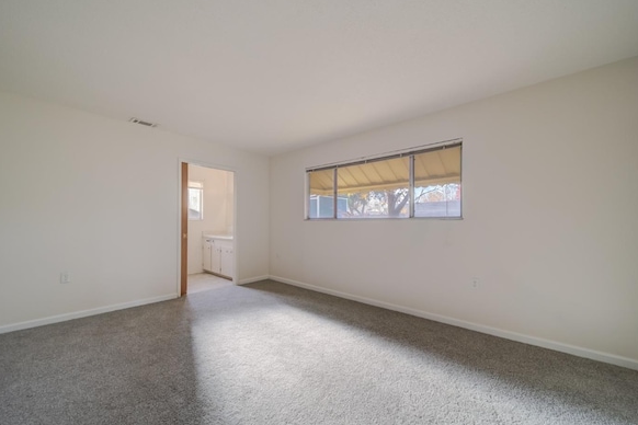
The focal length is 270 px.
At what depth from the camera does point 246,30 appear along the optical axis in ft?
6.09

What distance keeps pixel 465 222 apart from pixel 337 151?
218 centimetres

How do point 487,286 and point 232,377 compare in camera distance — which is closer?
point 232,377

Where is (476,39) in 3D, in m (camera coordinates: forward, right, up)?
(1.94, 1.14, 1.25)

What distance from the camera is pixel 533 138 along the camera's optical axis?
259 centimetres

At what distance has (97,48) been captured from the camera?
206 centimetres

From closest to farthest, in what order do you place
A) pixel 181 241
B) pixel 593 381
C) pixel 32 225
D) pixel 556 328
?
pixel 593 381, pixel 556 328, pixel 32 225, pixel 181 241

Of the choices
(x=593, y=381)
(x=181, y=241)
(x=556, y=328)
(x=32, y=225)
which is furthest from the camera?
(x=181, y=241)

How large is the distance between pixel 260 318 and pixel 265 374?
1213 mm

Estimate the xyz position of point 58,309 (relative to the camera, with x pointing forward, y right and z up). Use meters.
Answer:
(3.11, -2.98, -1.11)

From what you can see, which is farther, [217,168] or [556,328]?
[217,168]

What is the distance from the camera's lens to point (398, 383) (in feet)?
6.48

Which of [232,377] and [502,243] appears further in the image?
[502,243]

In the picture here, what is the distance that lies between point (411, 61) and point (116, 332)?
385 centimetres

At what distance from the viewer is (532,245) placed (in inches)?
102

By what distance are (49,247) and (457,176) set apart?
4.72 metres

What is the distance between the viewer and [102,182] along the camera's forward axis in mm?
3415

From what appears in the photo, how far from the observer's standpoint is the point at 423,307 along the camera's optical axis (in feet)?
10.9

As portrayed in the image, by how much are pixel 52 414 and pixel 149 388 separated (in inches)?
19.6

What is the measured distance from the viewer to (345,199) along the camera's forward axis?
4.33 meters

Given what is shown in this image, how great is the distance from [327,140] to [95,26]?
10.0 ft

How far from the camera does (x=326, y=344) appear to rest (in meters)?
2.58

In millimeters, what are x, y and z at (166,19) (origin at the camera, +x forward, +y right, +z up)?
(1762, -999, 1266)
